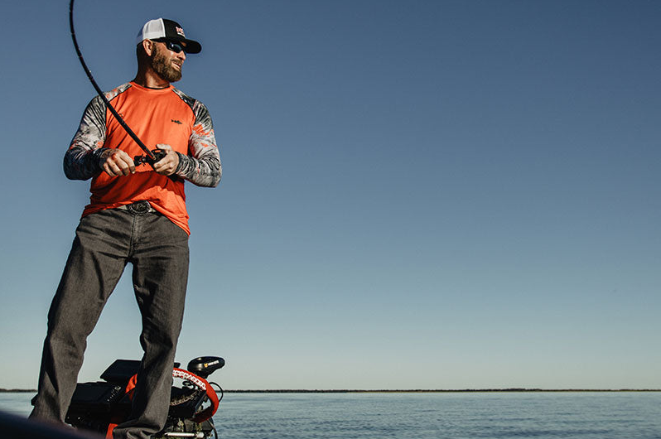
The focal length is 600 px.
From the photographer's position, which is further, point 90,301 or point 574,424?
point 574,424

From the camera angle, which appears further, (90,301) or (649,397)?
(649,397)

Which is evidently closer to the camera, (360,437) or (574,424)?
(360,437)

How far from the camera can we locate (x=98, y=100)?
3.39 m

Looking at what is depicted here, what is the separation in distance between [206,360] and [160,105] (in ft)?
6.81

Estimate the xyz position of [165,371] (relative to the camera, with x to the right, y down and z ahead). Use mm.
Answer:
(-801, 737, 2942)

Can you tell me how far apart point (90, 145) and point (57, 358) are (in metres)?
1.14

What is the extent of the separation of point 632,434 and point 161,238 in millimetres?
16336

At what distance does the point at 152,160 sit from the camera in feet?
9.76

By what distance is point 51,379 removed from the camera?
2751 millimetres

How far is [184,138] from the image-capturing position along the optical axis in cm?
342

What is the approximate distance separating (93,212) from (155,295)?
53 centimetres

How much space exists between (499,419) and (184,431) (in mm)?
22851

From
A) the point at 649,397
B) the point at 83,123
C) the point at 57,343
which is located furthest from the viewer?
the point at 649,397

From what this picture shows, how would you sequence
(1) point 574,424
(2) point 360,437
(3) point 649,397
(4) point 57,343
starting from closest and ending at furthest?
(4) point 57,343
(2) point 360,437
(1) point 574,424
(3) point 649,397

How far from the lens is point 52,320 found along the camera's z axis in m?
2.84

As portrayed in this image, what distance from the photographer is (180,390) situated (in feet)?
14.1

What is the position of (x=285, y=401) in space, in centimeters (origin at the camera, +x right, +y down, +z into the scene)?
(-533, 2156, 7169)

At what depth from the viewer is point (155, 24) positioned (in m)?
3.47

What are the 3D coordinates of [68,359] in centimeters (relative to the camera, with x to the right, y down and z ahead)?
(-121, 65, 282)

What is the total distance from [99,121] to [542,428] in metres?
18.8

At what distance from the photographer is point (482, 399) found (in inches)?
2673

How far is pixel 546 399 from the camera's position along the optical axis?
67484 millimetres
